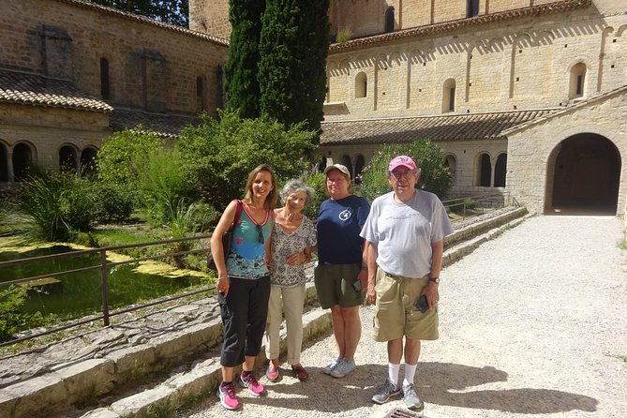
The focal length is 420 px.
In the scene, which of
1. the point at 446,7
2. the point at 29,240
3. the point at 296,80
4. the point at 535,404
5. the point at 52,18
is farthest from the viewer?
the point at 446,7

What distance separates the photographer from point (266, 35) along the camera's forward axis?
15.8 m

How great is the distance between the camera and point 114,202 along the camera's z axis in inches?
486

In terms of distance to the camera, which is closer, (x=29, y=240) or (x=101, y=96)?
(x=29, y=240)

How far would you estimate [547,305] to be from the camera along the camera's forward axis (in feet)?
19.0

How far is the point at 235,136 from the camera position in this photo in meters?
11.0

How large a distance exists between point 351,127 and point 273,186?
71.6ft

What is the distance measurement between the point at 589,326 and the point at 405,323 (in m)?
3.16

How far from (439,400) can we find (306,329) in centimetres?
158

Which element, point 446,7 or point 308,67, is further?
point 446,7

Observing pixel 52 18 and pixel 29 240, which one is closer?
pixel 29 240

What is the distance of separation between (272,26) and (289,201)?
551 inches

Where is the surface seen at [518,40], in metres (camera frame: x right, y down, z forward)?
(9.76, -8.00, 20.02)

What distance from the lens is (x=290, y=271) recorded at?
11.3 feet

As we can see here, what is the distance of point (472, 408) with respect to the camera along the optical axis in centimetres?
328

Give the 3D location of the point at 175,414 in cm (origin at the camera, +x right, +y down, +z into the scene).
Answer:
(-102, 152, 312)

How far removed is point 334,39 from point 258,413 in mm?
27104

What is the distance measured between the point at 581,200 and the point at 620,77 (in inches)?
264

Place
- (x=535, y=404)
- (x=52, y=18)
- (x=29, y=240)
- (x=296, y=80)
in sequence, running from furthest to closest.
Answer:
(x=52, y=18)
(x=296, y=80)
(x=29, y=240)
(x=535, y=404)

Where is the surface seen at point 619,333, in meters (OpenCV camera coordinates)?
(3.47, 1.40, 4.76)

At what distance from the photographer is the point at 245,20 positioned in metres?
16.6

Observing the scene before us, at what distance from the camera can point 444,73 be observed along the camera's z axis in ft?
72.8

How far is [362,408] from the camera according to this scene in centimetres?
328
